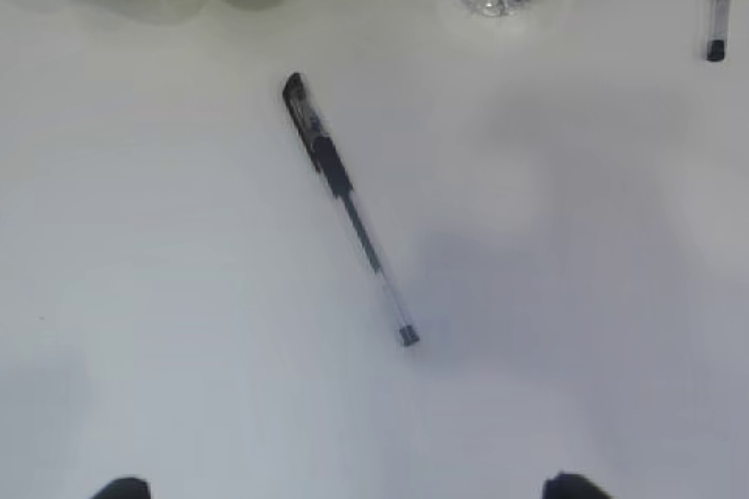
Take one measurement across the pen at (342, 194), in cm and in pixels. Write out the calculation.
True size ≈ 15.0 cm
Opposite edges: (287, 79), (414, 344)
Size in pixels = √((414 - 287)² + (344 - 79)²) = 294 px
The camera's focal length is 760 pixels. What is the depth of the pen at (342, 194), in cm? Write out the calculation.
Depth = focal length × true size / size in pixels = 760 × 15.0 / 294 = 38.8 cm
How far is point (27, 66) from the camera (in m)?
0.390
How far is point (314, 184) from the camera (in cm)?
38.5
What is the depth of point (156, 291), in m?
0.369
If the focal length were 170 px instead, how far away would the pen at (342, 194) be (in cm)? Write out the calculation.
Depth = focal length × true size / size in pixels = 170 × 15.0 / 294 = 8.7 cm
